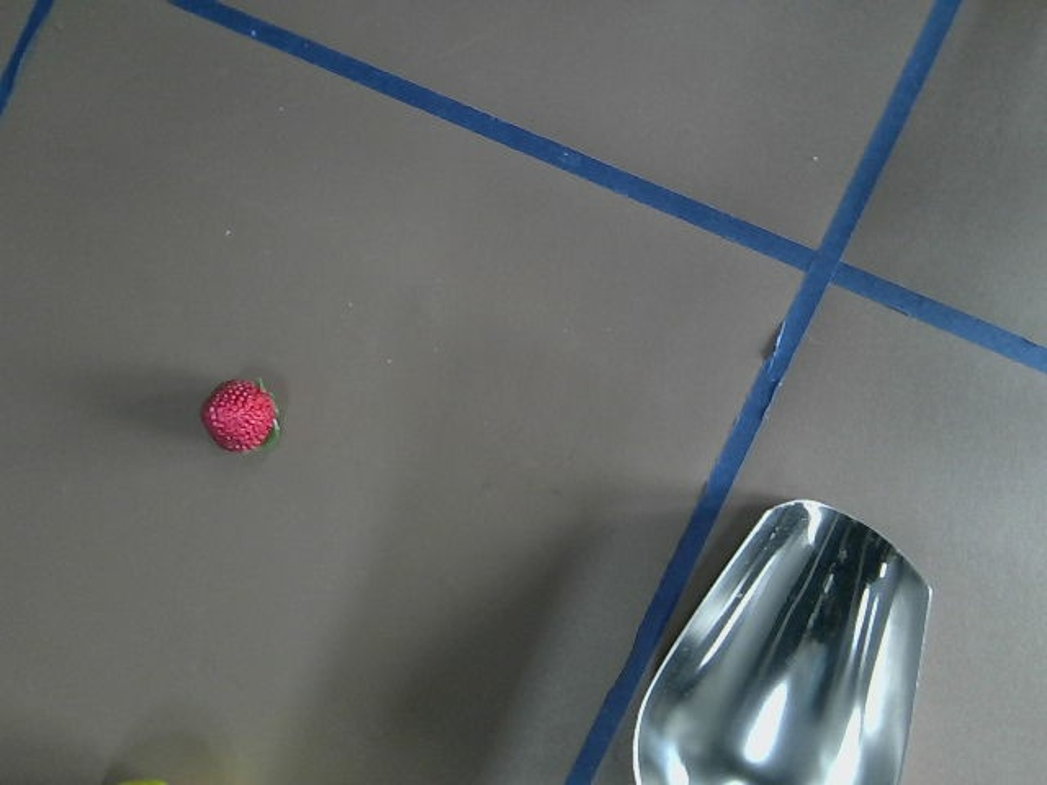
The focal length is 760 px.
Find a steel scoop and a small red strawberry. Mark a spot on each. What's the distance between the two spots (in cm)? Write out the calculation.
Steel scoop: at (782, 686), depth ≈ 29.7 cm
Small red strawberry: at (238, 412), depth ≈ 32.8 cm
Gap across the image ≈ 24.9 cm
Depth gap = 32.8 - 29.7 = 3.1 cm
Straight-line distance = √(gap across the image² + depth gap²) = √(24.9² + 3.1²) = 25.1 cm
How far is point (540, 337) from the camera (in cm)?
33.8
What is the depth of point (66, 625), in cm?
36.4
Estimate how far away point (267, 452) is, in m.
0.35
